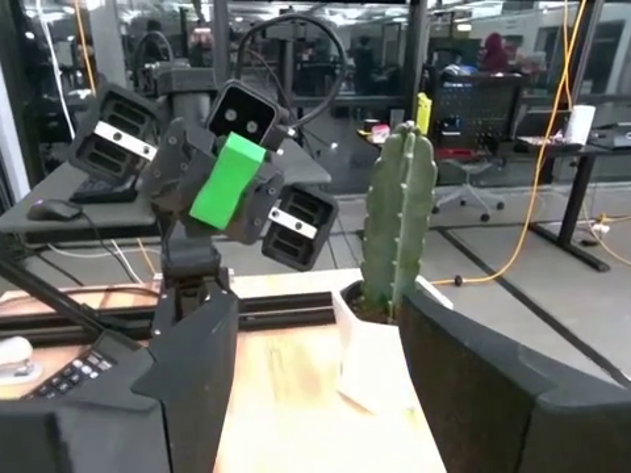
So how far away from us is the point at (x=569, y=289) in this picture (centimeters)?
258.8 cm

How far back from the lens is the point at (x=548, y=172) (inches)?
157.6 in

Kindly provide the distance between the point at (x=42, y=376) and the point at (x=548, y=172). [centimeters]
431.8 cm

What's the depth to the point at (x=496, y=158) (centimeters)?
233.2 cm

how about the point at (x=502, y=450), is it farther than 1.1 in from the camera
Yes

